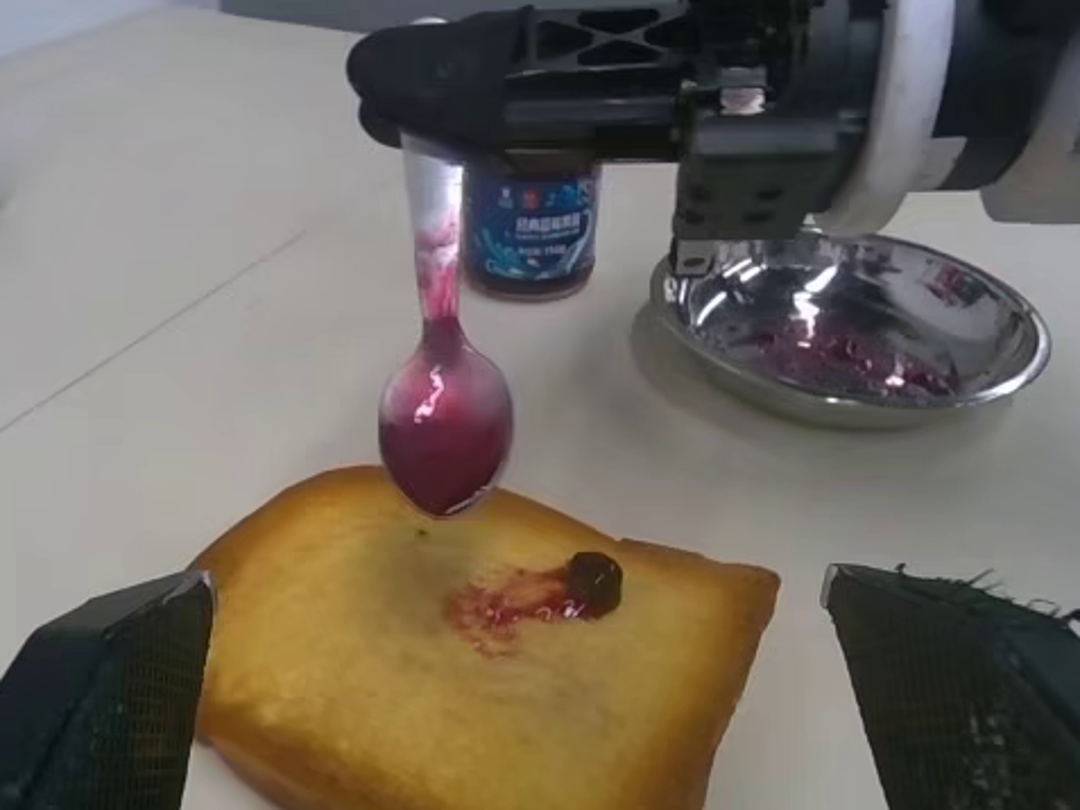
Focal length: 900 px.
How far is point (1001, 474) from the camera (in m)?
0.291
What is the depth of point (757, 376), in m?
0.299
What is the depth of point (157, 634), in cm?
8.3
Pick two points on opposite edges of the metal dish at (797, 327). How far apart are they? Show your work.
Real span ≈ 13.1 cm
Edge pixels: (657, 318), (1050, 345)
Span in the image = sqrt((1050 - 657)^2 + (345 - 318)^2) = 394 px
